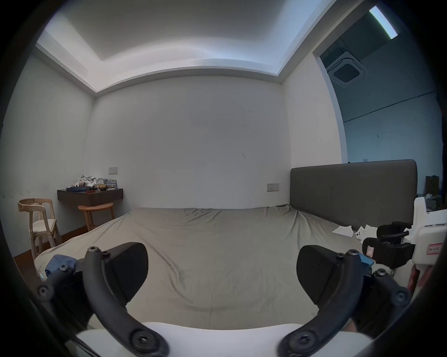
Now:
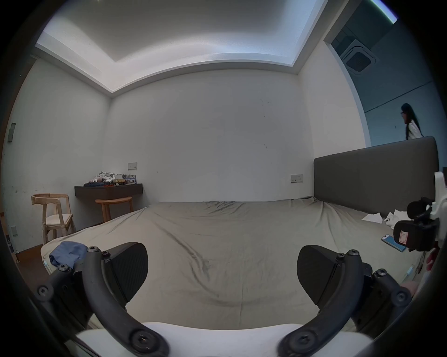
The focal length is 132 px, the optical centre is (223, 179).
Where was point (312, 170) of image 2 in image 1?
[289, 179]
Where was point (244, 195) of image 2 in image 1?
[221, 203]
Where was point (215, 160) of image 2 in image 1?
[193, 168]
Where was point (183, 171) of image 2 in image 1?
[162, 178]
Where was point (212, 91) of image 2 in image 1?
[195, 97]
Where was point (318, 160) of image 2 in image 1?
[295, 171]
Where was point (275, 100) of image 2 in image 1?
[256, 110]
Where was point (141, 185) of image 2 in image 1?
[121, 190]
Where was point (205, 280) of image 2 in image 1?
[181, 288]
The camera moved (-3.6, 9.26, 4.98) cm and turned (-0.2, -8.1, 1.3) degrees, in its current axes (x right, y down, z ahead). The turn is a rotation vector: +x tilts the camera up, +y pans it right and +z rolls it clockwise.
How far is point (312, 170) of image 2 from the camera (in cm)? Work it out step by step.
Match in image 1: (289, 179)
Lens distortion: too large to triangulate
Depth by eye ≈ 147.0 cm
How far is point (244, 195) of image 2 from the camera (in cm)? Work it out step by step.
Match in image 1: (221, 203)
Lens distortion: small
Corrected for the turn = (221, 203) rotated by (0.2, 8.1, -1.3) degrees = (240, 203)
Disparity in y = 203 - 195 = 8 px, too small to triangulate
Depth by eye ≈ 152.4 cm
